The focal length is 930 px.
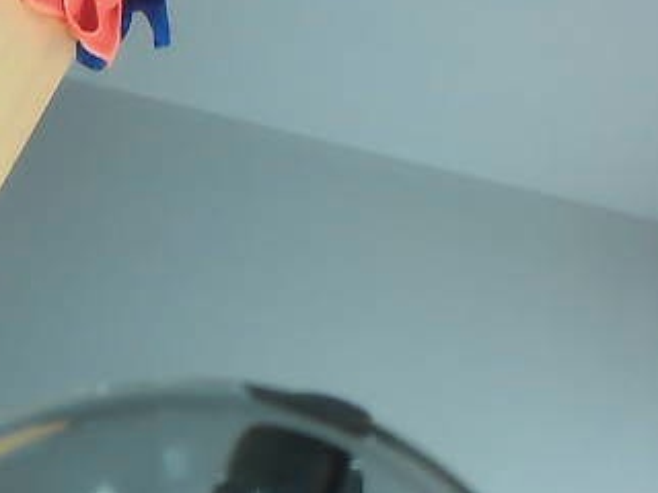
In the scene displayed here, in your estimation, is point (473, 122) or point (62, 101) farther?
point (62, 101)

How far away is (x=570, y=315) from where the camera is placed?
2015 millimetres

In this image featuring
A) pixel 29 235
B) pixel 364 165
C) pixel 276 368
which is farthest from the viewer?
pixel 364 165

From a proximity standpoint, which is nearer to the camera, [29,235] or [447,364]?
[447,364]

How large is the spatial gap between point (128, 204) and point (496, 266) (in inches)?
33.37

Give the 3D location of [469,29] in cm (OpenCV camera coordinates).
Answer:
(28.4, -43.5, 195.2)

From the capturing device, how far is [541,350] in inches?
76.84

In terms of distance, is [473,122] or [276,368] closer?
[276,368]

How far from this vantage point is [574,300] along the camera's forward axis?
6.699ft

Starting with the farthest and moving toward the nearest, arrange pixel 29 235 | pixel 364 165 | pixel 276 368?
1. pixel 364 165
2. pixel 29 235
3. pixel 276 368

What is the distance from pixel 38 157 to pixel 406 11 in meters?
0.93

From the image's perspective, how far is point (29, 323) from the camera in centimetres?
190.2

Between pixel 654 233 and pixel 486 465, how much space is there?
0.77 meters

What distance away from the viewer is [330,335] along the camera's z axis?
1935mm

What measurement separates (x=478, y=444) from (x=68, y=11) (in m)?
1.28

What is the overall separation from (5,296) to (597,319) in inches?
49.36

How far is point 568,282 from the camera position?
2.08 meters

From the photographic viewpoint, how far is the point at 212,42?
2177 mm

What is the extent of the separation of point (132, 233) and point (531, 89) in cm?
91.7

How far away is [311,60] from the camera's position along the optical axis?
6.998 feet

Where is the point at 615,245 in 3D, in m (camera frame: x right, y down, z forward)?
(0.653, 0.000, 2.160)

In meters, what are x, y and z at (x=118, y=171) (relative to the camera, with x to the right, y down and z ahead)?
(-0.498, -0.176, 2.225)

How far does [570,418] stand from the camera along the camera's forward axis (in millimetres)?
1839
